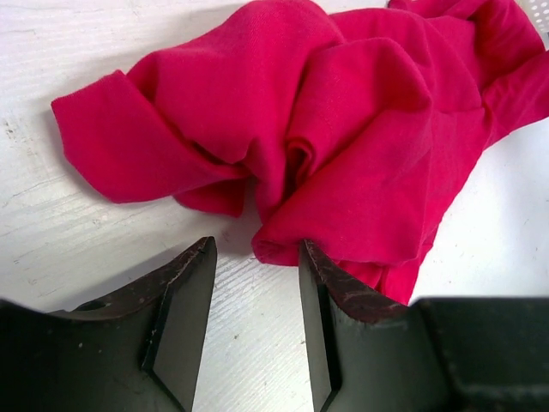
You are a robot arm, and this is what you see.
- depth at point (76, 244): 132 mm.
- point (100, 294) z distance from camera: 136 mm.
- point (431, 69) depth estimate: 235 mm.
- depth to point (331, 242): 165 mm.
- farther object (point (298, 97) | point (314, 311)): Point (298, 97).
- Euclidean distance point (331, 242) to point (298, 97): 70 mm.
- point (431, 69) / point (76, 244) distance: 244 mm.
